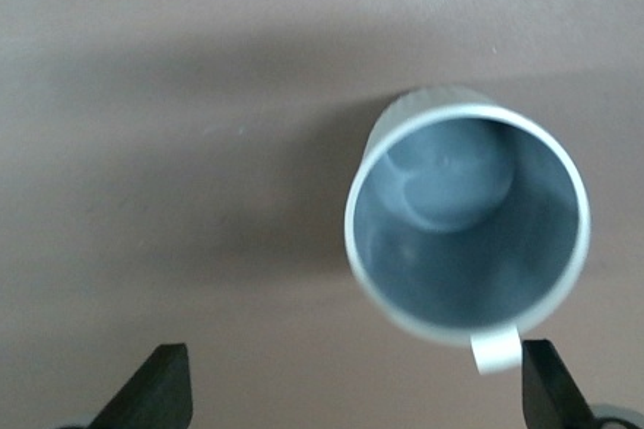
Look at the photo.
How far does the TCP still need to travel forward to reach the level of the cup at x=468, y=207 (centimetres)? 12.5 centimetres
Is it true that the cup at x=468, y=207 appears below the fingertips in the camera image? No
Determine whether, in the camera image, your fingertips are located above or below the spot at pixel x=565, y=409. Above
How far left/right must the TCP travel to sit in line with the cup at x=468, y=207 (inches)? Right 1.9 inches
